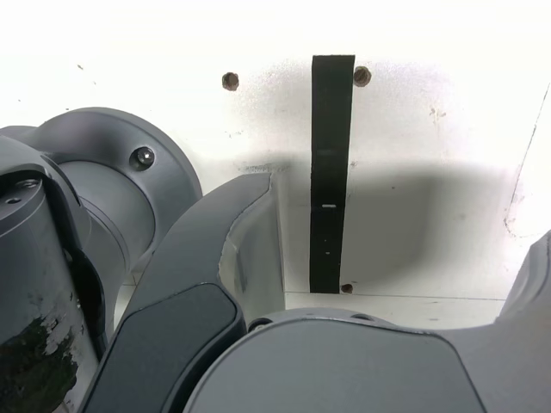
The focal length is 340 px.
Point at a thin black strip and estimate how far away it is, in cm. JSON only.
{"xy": [331, 70], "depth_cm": 16.1}
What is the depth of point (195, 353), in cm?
6.2
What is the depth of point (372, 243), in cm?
20.7
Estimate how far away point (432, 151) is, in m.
0.176
